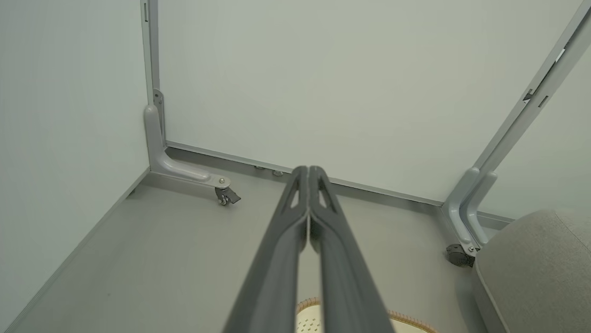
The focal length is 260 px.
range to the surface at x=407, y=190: 85.8 centimetres
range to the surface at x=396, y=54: 62.7 centimetres
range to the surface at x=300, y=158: 80.7 centimetres
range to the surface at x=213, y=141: 79.0 centimetres
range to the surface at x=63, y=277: 51.5 centimetres
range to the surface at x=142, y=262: 57.8 centimetres
